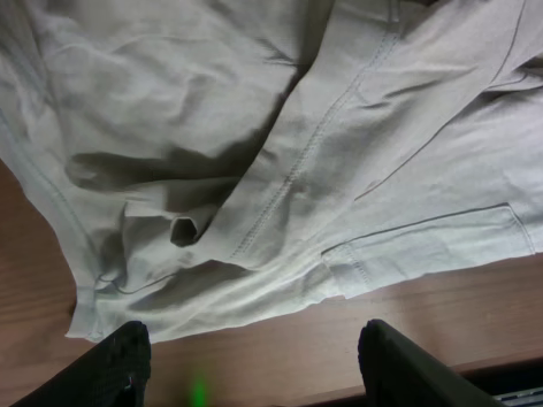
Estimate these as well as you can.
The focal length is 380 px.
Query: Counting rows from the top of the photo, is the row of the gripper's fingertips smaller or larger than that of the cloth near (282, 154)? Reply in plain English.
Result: The row number is larger for the gripper's fingertips.
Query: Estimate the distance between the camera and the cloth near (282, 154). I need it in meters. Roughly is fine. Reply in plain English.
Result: Maybe 0.18 metres.
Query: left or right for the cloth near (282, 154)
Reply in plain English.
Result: Right, judging by the image.
